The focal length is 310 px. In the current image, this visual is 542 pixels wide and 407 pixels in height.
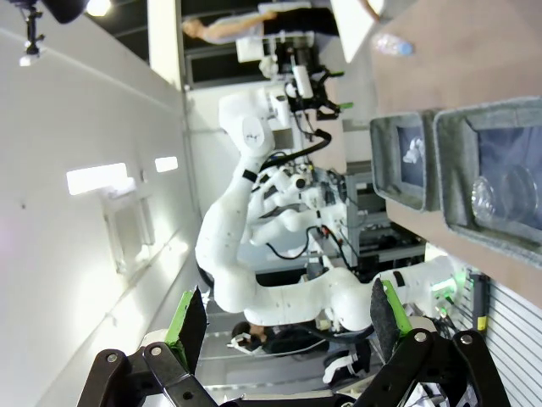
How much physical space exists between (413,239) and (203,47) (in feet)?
17.88

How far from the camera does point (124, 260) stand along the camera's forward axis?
102.00 inches

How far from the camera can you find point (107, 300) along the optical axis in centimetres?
218.1

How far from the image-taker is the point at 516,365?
514 mm

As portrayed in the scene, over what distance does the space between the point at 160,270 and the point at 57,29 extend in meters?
2.77

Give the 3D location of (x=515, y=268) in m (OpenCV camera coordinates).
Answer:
(0.427, 0.103, 0.417)

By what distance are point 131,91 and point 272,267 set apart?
10.971 feet

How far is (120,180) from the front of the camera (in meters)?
2.80

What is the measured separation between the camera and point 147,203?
339.4cm

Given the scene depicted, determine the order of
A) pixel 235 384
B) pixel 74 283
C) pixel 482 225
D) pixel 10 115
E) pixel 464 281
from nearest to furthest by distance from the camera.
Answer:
pixel 482 225 → pixel 464 281 → pixel 10 115 → pixel 74 283 → pixel 235 384

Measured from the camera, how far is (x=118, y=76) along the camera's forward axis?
2.87 meters

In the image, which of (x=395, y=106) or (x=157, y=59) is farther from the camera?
(x=157, y=59)

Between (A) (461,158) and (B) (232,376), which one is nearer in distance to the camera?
(A) (461,158)

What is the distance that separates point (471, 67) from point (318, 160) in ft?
6.49

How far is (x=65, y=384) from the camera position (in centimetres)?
140.2

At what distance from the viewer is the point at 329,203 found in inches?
90.63

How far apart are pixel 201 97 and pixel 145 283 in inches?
158.89

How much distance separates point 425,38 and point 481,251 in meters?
0.48

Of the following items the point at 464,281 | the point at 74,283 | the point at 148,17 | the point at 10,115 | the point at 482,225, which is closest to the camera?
the point at 482,225

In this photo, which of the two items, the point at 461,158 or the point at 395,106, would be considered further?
the point at 395,106

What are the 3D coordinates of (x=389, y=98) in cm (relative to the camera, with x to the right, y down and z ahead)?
(35.3, -32.6, 83.9)

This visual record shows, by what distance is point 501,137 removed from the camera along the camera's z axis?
415 mm

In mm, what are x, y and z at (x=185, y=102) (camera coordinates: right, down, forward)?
(-1655, -2085, 5701)
